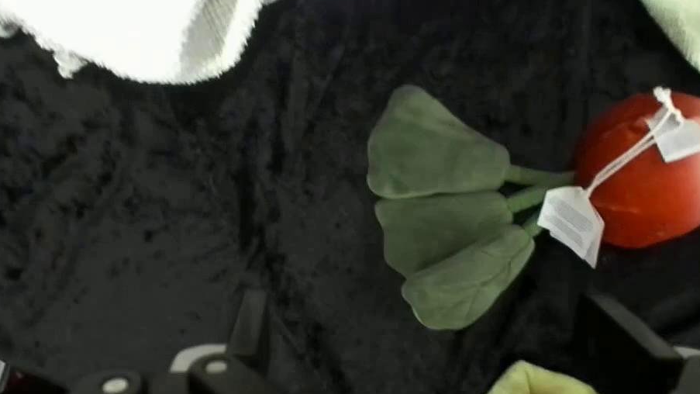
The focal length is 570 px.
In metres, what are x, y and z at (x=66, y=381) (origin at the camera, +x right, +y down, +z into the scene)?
(-0.204, 0.133, 0.391)

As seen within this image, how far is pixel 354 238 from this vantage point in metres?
0.361

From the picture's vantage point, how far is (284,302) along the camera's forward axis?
0.370 meters

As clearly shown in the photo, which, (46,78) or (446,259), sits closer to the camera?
(446,259)

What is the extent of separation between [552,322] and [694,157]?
137mm

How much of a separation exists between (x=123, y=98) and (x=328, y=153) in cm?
13.5

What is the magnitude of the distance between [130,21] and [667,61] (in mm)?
286

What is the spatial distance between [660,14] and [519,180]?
0.365ft

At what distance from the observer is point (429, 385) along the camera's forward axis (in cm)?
37.2

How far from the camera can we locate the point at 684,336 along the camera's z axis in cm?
35.3

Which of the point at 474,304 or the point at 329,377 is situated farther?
the point at 329,377

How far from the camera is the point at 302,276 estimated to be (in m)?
0.367

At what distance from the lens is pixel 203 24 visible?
291mm

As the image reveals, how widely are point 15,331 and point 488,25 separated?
37.4cm

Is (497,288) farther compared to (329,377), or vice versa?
(329,377)

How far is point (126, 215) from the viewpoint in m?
0.369

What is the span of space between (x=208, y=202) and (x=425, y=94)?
151 millimetres

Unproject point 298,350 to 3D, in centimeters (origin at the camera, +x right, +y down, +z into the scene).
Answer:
(-3.5, 10.3, 37.5)

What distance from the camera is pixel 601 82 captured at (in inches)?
13.25

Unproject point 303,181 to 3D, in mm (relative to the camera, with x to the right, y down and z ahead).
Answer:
(-30, -9, 358)

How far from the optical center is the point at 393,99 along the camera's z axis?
34.1 centimetres
